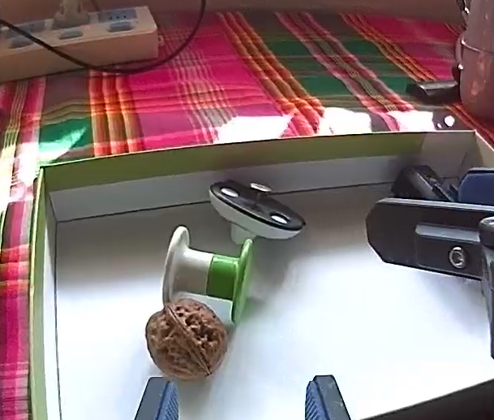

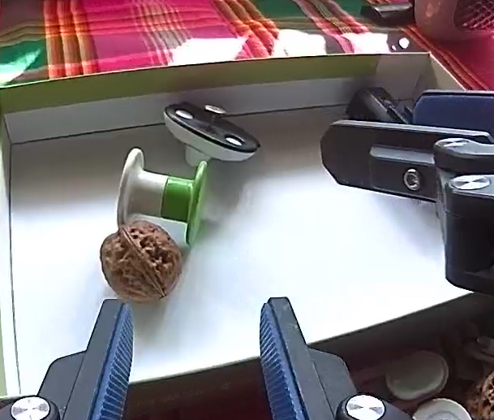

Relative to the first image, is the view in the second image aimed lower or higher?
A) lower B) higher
A

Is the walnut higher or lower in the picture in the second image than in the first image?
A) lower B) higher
B

